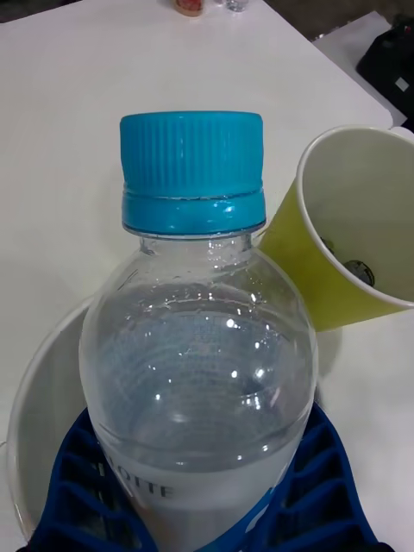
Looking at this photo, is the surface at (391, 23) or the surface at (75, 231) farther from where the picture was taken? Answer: surface at (391, 23)
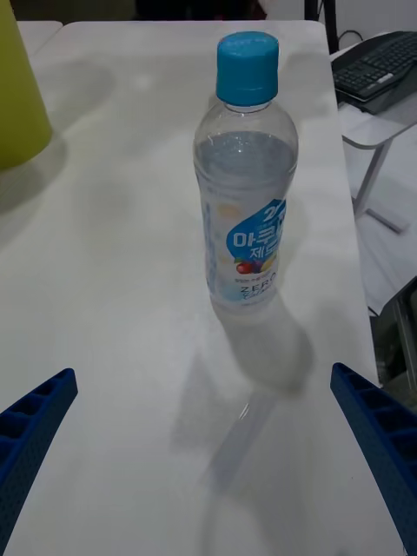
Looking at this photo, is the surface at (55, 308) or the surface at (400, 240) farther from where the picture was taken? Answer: surface at (400, 240)
